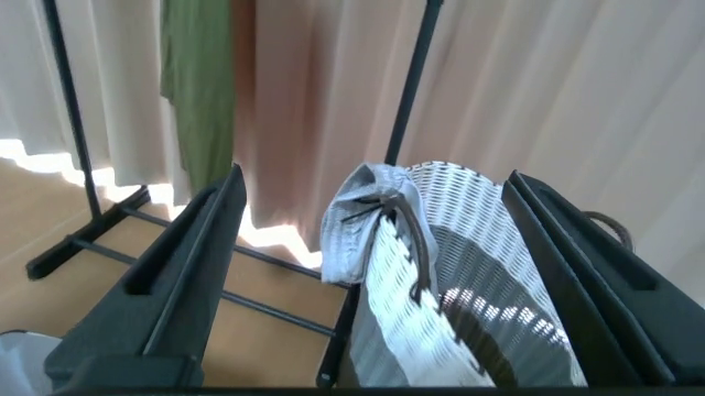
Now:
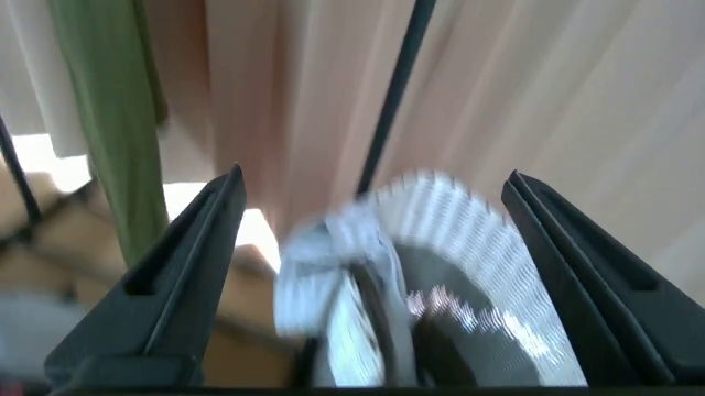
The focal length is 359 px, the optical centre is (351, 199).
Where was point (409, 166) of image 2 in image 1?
[423, 165]
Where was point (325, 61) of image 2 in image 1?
[349, 76]
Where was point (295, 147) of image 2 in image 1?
[324, 155]
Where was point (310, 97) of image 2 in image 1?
[337, 108]
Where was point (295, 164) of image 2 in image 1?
[324, 171]
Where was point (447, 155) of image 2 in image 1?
[456, 153]
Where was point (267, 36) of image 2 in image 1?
[302, 59]
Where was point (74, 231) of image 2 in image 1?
[131, 235]
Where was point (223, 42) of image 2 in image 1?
[267, 65]
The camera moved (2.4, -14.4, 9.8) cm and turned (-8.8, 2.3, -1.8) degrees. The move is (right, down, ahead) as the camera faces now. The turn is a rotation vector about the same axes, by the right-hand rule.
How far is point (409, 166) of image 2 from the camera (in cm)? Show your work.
In image 1: (423, 165)
Lens distortion: small
With the camera's turn undone = (423, 165) rotated by (8.8, -2.3, 1.8) degrees = (412, 111)
Parallax in y = 111 − 166 = -55 px
Pixels from centre = 111 − 199 = -88 px
Depth = (focal length × move down − pixels from centre × move ahead) ÷ parallax = (359 × (-14.4) − (-88) × 9.8) ÷ (-55) = (-5169.6 − (-862.4)) ÷ (-55) = -4307.2 ÷ (-55) = 78.3 cm
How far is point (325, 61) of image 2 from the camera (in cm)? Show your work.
In image 1: (349, 76)
Lens distortion: small
With the camera's turn undone = (349, 76) rotated by (8.8, -2.3, 1.8) degrees = (339, 10)
Parallax in y = 10 − 61 = -51 px
Pixels from centre = 10 − 199 = -189 px
Depth = (focal length × move down − pixels from centre × move ahead) ÷ parallax = (359 × (-14.4) − (-189) × 9.8) ÷ (-51) = (-5169.6 − (-1852.2)) ÷ (-51) = -3317.4 ÷ (-51) = 65.0 cm
